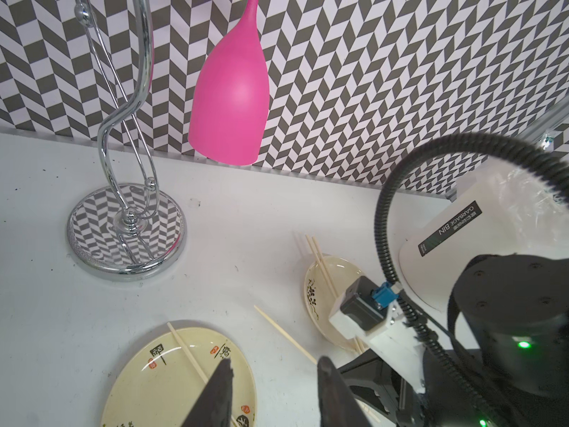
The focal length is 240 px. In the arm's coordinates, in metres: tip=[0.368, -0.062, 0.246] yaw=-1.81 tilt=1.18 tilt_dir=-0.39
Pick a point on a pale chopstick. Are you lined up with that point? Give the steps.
Pale chopstick: at (179, 340)
Spot straight below the gripper: (193, 413)
Gap right in the picture ~ -0.030 m
Gap up in the picture ~ 0.065 m
Picture right, in the arm's axes = (cos(yaw), sin(yaw)) = (cos(-1.81), sin(-1.81)) = (-0.237, -0.972)
Picture up, in the arm's axes = (-sin(yaw), cos(yaw)) = (0.972, -0.237)
Move = gap right * picture right + gap up * picture up = -0.030 * (-0.237, -0.972) + 0.065 * (0.972, -0.237) = (0.070, 0.014) m
Target = tip + move = (0.368, -0.062) + (0.070, 0.014) = (0.438, -0.048) m
Distance to move = sqrt(0.070**2 + 0.014**2) = 0.071 m
Lined up (within 0.02 m)? 0.071 >= 0.02, so no
